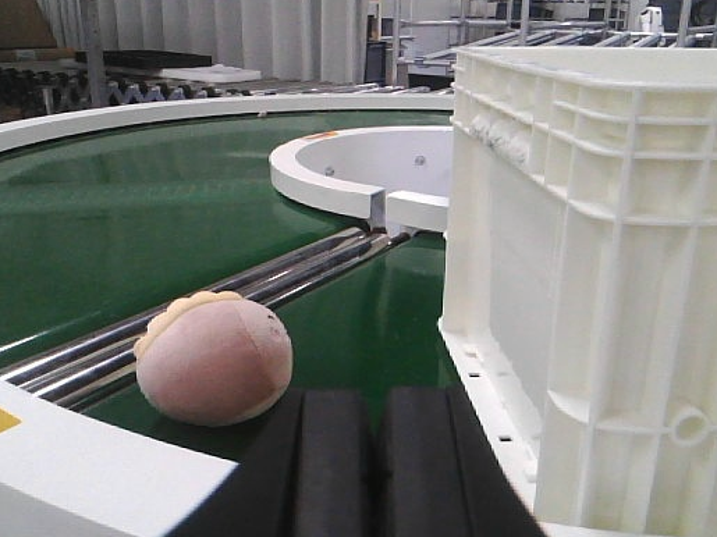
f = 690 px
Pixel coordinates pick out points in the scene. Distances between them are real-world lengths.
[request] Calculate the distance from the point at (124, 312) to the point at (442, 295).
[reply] approx. 28.4cm
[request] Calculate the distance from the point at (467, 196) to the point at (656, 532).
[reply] approx. 26.9cm
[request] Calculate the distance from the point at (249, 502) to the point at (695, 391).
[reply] approx. 25.2cm
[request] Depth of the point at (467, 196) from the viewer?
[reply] approx. 50.5cm
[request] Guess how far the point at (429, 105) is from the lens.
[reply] approx. 189.6cm
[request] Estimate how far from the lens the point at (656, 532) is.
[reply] approx. 30.2cm
